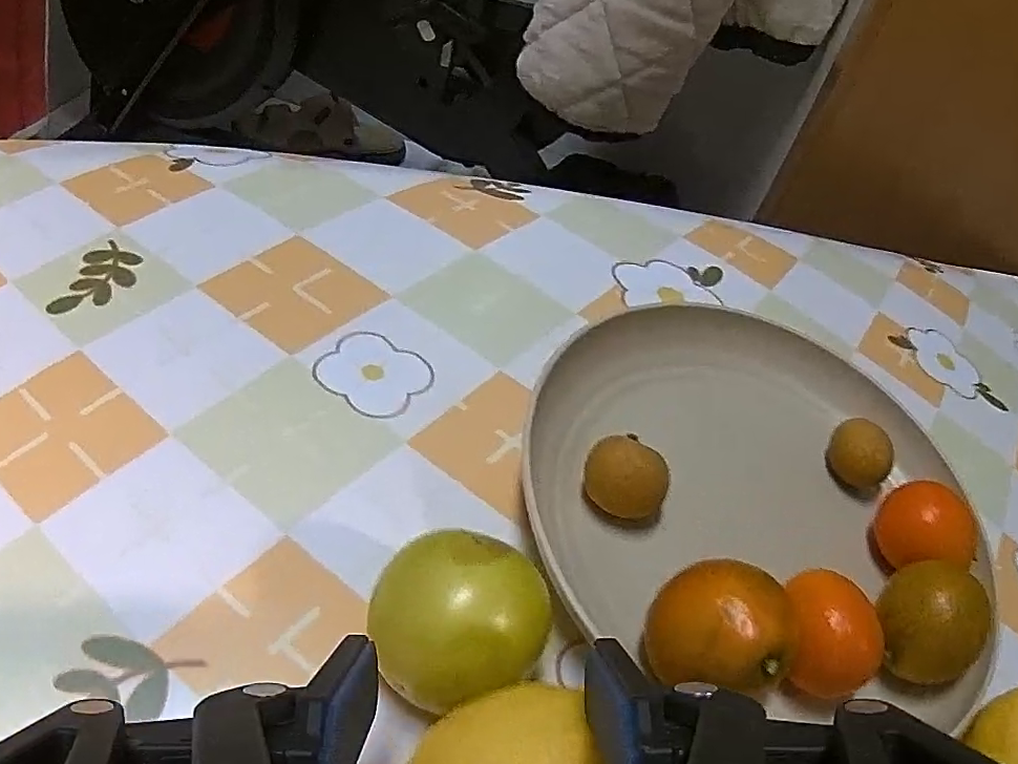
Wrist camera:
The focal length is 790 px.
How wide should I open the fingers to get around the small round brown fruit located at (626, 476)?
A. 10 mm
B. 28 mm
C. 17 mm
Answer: B
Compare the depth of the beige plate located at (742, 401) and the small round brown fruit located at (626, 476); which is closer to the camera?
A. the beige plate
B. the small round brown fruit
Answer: B
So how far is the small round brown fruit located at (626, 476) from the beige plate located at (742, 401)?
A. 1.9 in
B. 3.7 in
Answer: B
